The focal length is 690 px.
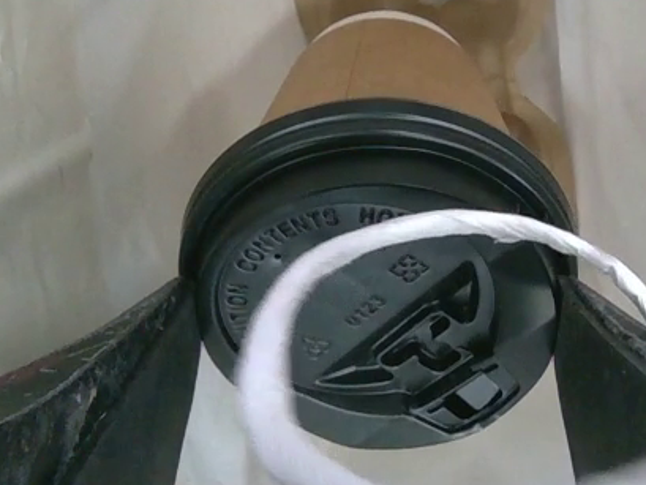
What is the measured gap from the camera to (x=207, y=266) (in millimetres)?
134

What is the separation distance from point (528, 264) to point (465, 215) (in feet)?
0.059

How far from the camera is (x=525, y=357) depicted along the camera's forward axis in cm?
14.1

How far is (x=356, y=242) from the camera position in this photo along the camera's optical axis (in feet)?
0.412

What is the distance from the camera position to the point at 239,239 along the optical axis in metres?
0.129

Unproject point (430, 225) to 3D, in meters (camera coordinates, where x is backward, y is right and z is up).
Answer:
(-0.123, 0.020, 0.003)

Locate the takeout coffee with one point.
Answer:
(376, 97)

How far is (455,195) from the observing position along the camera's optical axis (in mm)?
123

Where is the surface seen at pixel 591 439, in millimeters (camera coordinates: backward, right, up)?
(-115, 46, -34)

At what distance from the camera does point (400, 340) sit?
141mm

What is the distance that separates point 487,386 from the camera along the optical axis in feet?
0.476

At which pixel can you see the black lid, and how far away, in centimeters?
(408, 318), 13.8 centimeters

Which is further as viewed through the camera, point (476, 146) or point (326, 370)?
point (326, 370)

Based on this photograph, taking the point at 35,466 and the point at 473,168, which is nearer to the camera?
the point at 35,466

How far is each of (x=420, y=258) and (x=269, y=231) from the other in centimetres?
2.9

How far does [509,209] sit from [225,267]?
5.5cm

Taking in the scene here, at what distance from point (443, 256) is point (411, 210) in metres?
0.012

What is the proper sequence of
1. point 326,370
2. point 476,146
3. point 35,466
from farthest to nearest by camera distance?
point 326,370 → point 476,146 → point 35,466

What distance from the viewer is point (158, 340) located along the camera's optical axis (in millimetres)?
118
